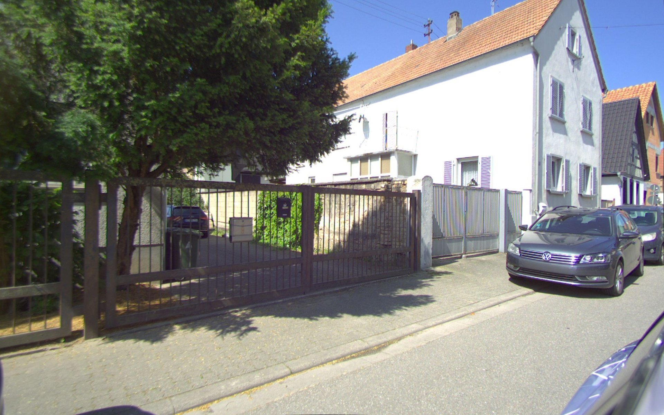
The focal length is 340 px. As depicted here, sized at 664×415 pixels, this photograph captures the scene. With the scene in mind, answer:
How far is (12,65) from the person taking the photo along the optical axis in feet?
9.27

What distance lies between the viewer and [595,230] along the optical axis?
6.51 m

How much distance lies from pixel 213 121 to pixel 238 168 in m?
1.62

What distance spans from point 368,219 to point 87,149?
652 centimetres

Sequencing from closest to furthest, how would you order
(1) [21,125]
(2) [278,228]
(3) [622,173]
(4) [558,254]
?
(1) [21,125]
(2) [278,228]
(4) [558,254]
(3) [622,173]

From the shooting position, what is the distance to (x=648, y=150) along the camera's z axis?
25.2 m

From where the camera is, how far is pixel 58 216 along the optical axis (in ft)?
14.7

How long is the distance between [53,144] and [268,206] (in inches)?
370

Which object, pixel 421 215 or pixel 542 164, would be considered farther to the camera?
pixel 542 164

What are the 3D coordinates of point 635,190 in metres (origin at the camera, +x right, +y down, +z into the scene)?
(18.49, -0.78, 20.61)

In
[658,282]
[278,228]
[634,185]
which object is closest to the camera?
[278,228]

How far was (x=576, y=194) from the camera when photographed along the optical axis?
13446mm

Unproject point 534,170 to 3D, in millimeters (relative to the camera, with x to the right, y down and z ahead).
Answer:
(6787, -1050, 11244)

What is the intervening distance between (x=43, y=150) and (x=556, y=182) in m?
14.8

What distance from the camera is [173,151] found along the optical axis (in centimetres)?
374

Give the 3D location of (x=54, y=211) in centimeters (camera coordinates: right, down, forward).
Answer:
(-354, 10, 446)

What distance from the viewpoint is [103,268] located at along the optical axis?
5.59 m

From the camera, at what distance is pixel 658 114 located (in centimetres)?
2669

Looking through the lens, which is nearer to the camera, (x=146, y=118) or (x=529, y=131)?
(x=146, y=118)

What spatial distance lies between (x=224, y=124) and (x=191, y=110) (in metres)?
0.38

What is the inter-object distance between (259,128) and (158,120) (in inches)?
45.6

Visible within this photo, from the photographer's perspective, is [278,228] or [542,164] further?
[542,164]

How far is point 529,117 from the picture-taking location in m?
11.3
